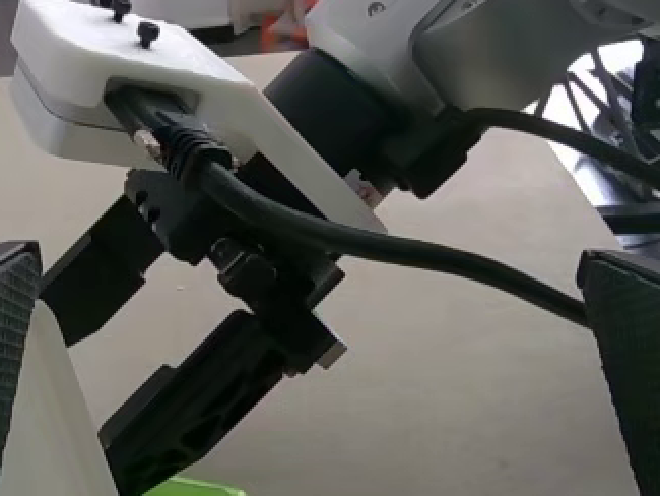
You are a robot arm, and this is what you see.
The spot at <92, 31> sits 0.165 metres from the camera.
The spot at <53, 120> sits 0.161 metres from the camera.
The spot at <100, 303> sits 0.236 metres from the camera.
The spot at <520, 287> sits 0.173 metres from the camera.
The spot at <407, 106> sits 0.211 metres from the camera.
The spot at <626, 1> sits 0.209 metres from the camera.
